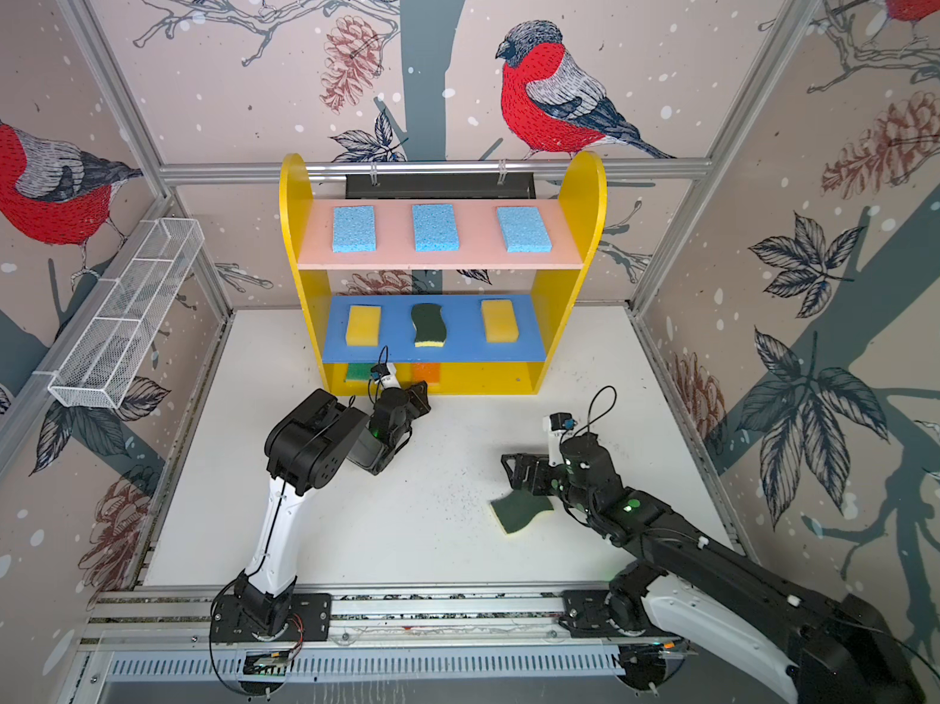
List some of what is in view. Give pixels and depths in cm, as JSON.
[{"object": "yellow sponge on scourers", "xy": [500, 323], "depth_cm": 97.7}, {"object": "white wire mesh basket", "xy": [155, 264], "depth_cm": 89.0}]
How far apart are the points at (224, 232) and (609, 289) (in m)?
1.046
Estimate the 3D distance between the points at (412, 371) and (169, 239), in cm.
61.8
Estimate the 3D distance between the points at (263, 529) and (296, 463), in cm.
13.5
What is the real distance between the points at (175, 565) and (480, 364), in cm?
76.9
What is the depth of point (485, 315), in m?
0.989
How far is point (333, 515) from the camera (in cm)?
86.5
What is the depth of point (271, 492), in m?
0.601
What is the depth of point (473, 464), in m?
0.931
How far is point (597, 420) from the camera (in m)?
0.719
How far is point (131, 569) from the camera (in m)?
0.852
